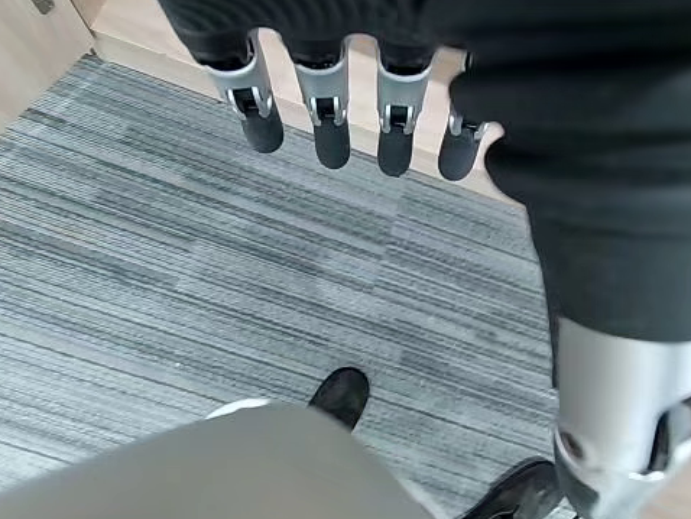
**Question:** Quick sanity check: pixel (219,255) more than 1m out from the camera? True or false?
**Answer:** False.

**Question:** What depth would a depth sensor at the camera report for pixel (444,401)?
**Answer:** 0.60m.

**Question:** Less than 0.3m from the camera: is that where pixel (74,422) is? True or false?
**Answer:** False.

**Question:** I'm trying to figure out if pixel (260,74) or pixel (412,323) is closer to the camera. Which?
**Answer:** Pixel (260,74).

